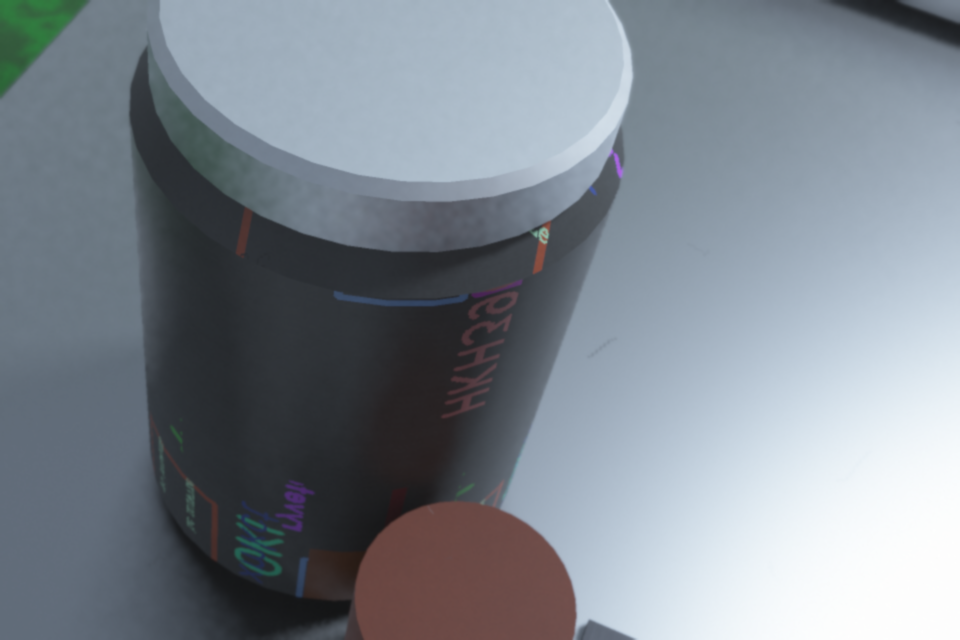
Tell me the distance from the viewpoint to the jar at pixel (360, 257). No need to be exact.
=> About 0.19 meters
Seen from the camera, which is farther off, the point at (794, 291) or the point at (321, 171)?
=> The point at (794, 291)
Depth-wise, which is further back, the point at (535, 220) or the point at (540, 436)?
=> The point at (540, 436)
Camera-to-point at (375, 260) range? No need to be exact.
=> About 0.19 meters
